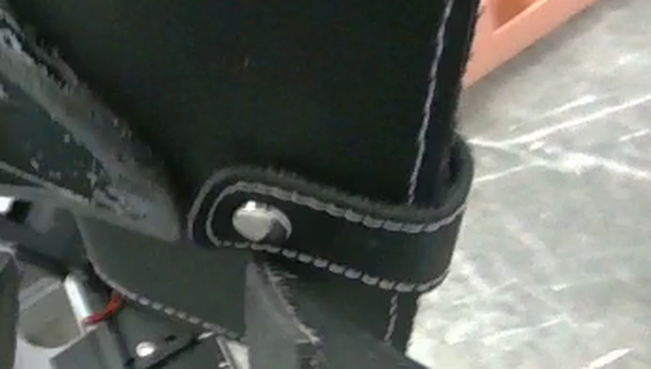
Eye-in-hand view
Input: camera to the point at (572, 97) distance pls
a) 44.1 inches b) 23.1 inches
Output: b
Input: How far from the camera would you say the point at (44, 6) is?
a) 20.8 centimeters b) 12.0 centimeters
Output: b
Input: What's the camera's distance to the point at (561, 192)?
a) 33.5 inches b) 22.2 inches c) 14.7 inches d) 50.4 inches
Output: b
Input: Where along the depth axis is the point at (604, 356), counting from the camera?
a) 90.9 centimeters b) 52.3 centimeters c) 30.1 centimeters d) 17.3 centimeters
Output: b
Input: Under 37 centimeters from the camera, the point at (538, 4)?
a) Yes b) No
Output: b
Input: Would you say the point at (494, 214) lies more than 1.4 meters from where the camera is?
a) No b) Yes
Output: a
